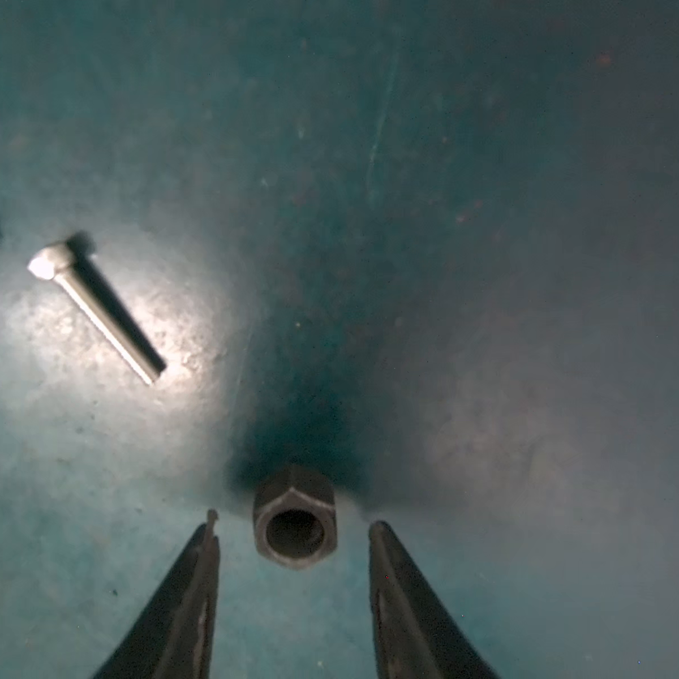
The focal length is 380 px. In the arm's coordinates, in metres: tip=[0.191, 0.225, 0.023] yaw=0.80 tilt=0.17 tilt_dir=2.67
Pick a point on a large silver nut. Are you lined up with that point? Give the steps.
Large silver nut: pixel (295, 527)
Where the gripper would land: (286, 534)
Offset right in the image ≈ 0.001 m
Offset up in the image ≈ -0.001 m
Image right, in the arm's axes = (cos(yaw), sin(yaw)) = (cos(0.80), sin(0.80)) = (0.697, 0.717)
Image up, in the arm's axes = (-sin(yaw), cos(yaw)) = (-0.717, 0.697)
Move = offset right × image right + offset up × image up = 0.001 × (0.697, 0.717) + (-0.001) × (-0.717, 0.697) = (0.001, 0.000) m
Goal = tip + move = (0.191, 0.225) + (0.001, 0.000) = (0.192, 0.225) m
Distance to move = √(0.001² + 0.000²) = 0.001 m
Lined up (within 0.02 m)? 0.001 < 0.02, so yes
